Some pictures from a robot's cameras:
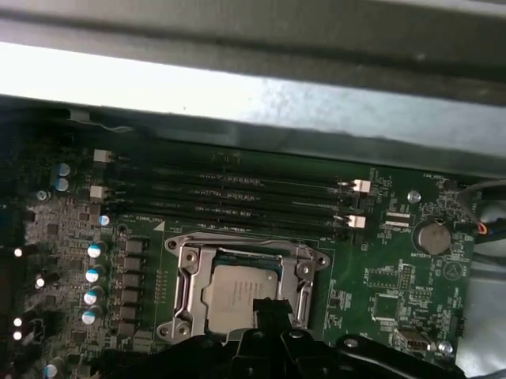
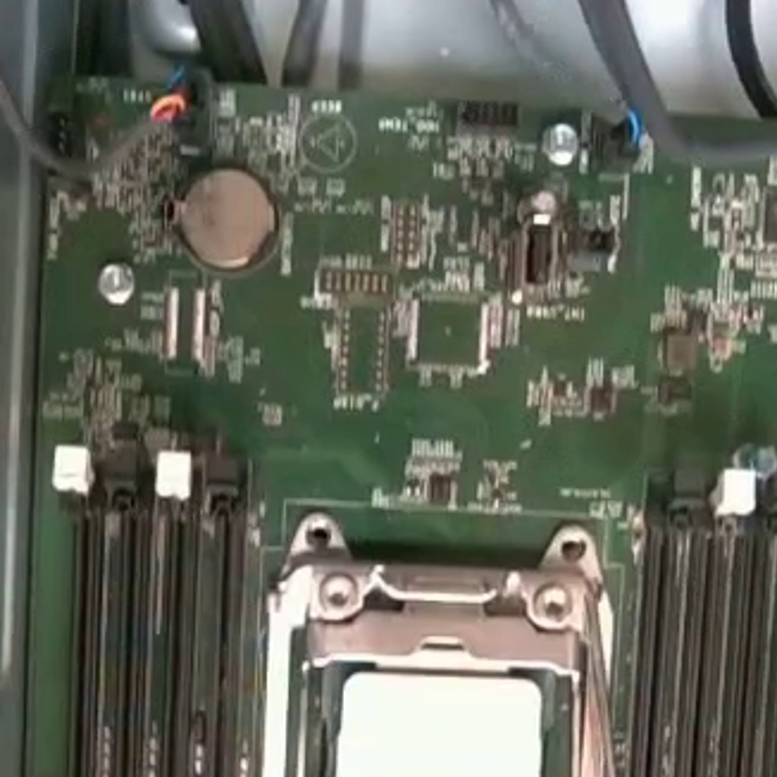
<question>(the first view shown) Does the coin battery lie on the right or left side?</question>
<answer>right</answer>
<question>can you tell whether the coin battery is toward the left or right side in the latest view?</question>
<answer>left</answer>
